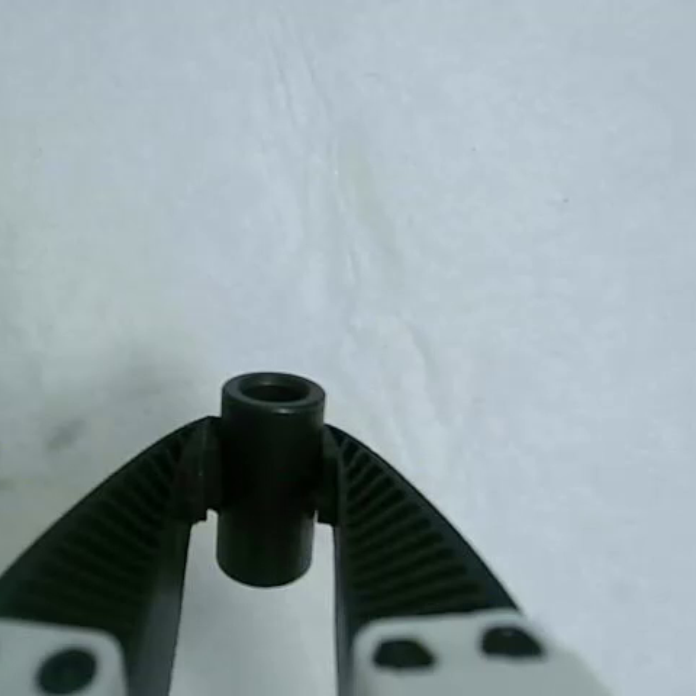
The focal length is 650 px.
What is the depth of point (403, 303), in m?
0.181
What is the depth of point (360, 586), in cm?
8.9
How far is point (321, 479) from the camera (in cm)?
13.0
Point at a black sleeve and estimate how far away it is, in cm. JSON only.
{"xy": [273, 437], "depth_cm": 12.3}
